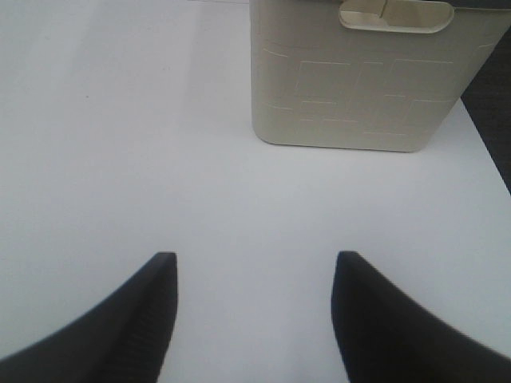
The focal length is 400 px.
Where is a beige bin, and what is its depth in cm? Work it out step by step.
Location: (359, 76)
Opposite edges: (251, 76), (474, 76)
Size in the image = 474 - 251 = 223 px
True size ~ 19.9 cm
Distance from the camera = focal length * true size / size in the image = 400 * 19.9 / 223 = 35.7 cm
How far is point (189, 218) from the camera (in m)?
0.394
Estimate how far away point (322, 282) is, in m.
0.363
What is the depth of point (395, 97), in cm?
38.1
